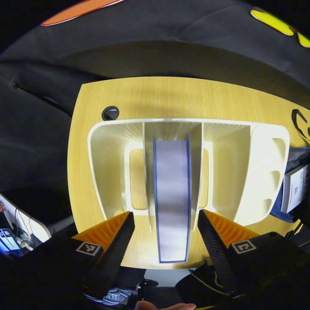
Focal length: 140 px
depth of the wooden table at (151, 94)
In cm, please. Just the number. 36.0
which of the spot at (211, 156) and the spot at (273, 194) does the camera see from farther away spot at (211, 156)
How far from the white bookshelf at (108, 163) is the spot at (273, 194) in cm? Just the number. 34.7
